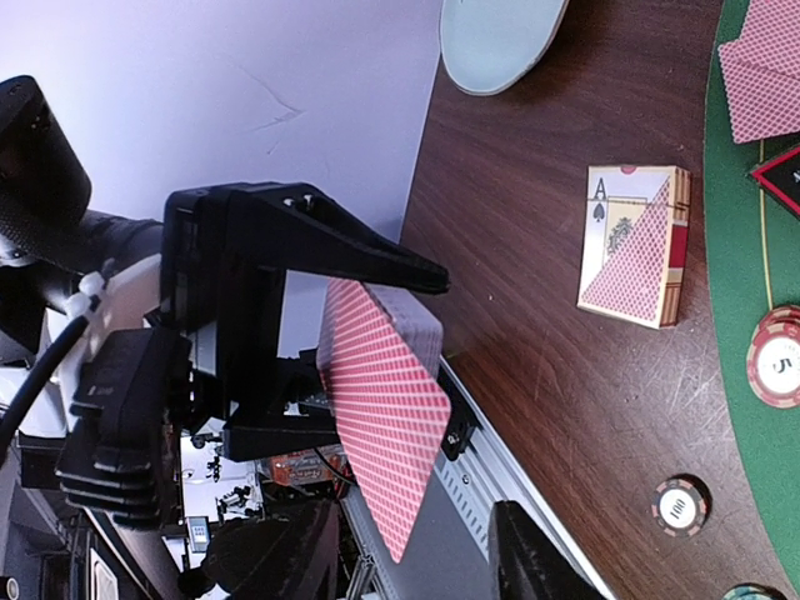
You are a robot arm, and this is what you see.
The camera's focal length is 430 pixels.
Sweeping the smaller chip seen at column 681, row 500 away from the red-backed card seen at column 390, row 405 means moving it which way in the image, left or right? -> Right.
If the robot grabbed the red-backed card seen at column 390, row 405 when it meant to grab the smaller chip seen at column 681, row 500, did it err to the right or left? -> Left.
